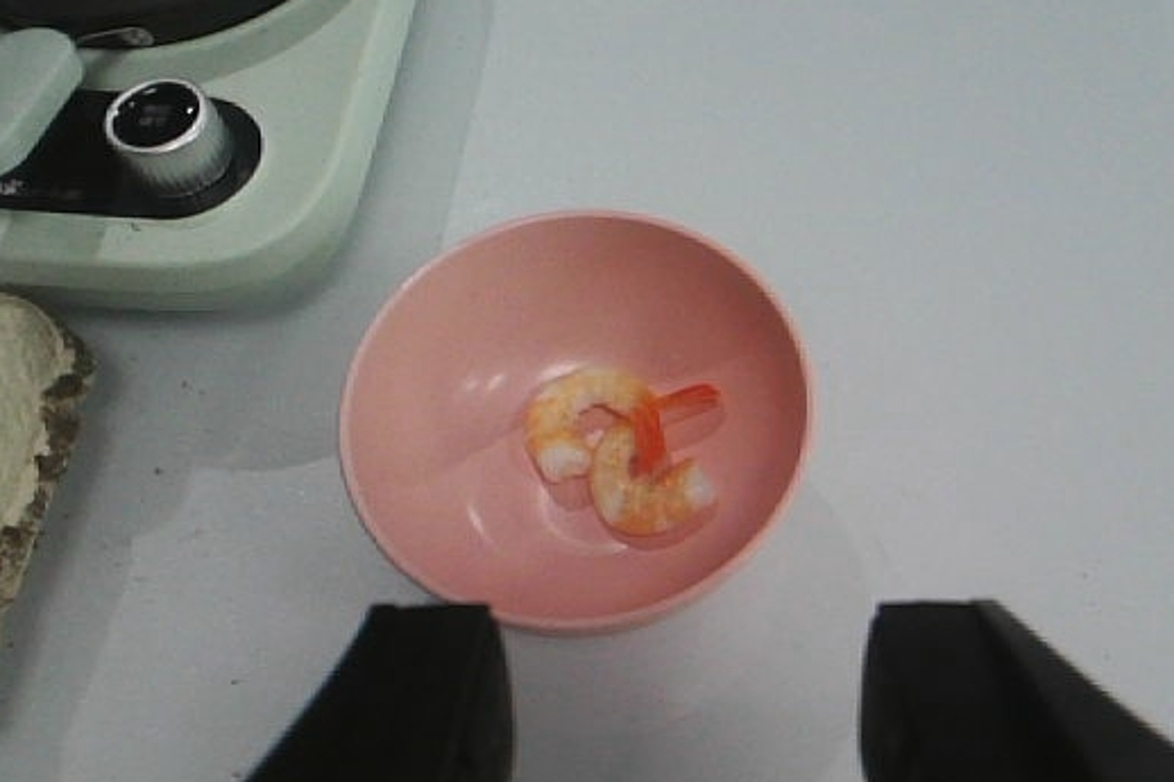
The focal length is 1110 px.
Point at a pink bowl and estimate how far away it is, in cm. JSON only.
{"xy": [542, 298], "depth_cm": 36.3}
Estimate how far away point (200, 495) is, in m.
0.368
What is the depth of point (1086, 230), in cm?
41.5
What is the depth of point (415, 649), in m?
0.096
